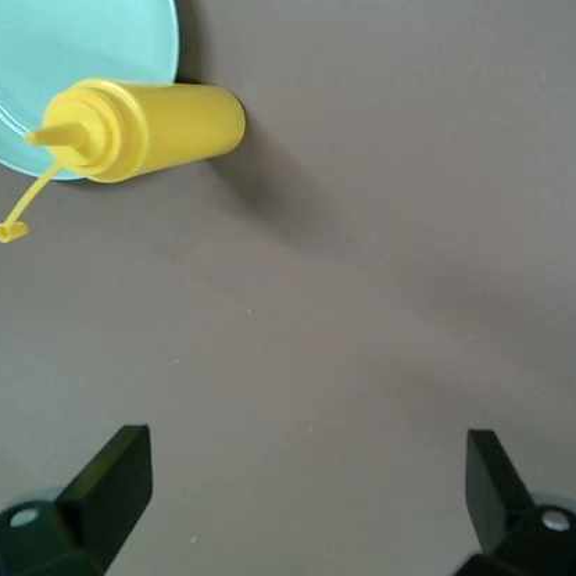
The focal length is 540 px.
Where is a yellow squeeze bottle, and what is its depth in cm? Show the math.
Location: (110, 131)
Opposite edges: (82, 82), (122, 179)
Span in pixels = sqrt((122 - 82)^2 + (179 - 82)^2) = 105 px
Physical span ≈ 4.6 cm
Distance from the camera = focal length * physical span / span in pixels = 540 * 4.6 / 105 = 23.7 cm
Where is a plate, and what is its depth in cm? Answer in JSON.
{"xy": [35, 0], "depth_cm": 37.0}
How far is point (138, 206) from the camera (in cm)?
40.5
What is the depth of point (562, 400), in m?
0.385
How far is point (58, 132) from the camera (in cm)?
22.3
